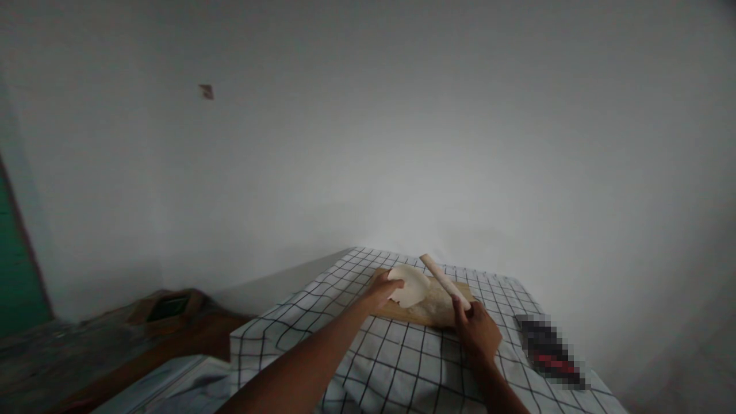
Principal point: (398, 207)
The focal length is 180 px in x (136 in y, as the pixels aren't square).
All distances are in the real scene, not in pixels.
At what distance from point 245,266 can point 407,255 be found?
86.2 centimetres

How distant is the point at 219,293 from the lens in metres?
1.047

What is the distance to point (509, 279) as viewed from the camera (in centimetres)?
67.7

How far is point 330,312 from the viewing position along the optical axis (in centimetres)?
40.1

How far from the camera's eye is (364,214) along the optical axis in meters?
0.739

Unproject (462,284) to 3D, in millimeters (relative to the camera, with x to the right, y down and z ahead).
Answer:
(206, 326, 584)

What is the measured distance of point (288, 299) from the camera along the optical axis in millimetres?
442

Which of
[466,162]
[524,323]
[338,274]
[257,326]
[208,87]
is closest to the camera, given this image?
[257,326]

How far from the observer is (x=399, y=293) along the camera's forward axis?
18.06 inches

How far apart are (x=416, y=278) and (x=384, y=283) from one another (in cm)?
10.2

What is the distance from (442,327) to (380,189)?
0.570 metres

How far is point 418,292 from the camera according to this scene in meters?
0.474

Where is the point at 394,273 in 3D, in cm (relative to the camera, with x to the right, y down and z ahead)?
(-1.1, 23.1, 48.9)

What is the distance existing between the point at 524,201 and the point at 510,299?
0.424 m

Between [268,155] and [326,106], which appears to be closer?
[326,106]

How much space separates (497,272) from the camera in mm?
703

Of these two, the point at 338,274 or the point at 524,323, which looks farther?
the point at 338,274

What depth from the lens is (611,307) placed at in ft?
1.749

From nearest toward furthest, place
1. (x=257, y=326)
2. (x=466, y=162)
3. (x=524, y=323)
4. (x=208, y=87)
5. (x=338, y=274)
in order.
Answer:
1. (x=257, y=326)
2. (x=524, y=323)
3. (x=338, y=274)
4. (x=466, y=162)
5. (x=208, y=87)

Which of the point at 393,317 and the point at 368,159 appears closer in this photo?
the point at 393,317

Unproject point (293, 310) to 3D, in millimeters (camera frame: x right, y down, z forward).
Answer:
(-230, 297, 400)

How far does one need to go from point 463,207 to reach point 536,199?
24.2 cm

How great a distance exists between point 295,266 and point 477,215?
33.83 inches
